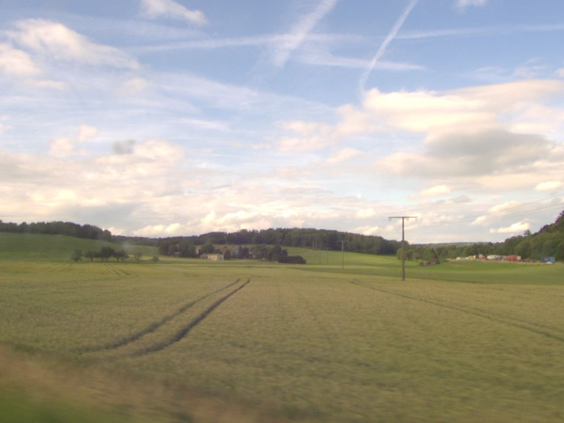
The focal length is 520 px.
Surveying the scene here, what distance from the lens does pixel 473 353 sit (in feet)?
75.0

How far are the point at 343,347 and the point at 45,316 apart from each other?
17.1 m

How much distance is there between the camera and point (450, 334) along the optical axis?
2756 centimetres

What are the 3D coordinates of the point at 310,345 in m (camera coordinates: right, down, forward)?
(1.26, 5.73, 22.98)

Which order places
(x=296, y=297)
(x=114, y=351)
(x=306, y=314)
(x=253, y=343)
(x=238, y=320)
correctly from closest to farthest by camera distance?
(x=114, y=351) < (x=253, y=343) < (x=238, y=320) < (x=306, y=314) < (x=296, y=297)

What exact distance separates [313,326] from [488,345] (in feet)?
28.9

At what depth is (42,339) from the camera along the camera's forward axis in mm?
21770

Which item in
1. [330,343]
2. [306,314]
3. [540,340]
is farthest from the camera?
[306,314]

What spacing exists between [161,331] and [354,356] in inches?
375

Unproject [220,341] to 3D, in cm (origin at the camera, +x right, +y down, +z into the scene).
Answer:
(-272, 551, 2250)

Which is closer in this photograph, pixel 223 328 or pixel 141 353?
pixel 141 353

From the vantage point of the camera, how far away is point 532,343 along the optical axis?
2570cm

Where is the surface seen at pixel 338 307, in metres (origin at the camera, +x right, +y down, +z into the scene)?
(4.31, 7.13, 40.03)

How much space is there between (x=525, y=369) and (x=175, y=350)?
13.6m

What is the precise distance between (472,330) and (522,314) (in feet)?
45.7

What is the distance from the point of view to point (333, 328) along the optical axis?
27671mm

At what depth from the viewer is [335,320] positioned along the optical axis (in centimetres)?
3190

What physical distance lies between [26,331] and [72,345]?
3.90 meters

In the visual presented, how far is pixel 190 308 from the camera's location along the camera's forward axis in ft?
114

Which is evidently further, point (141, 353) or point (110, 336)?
point (110, 336)

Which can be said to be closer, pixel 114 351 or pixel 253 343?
pixel 114 351

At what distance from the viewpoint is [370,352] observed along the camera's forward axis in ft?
72.6

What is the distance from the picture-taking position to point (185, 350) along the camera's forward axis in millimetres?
21156
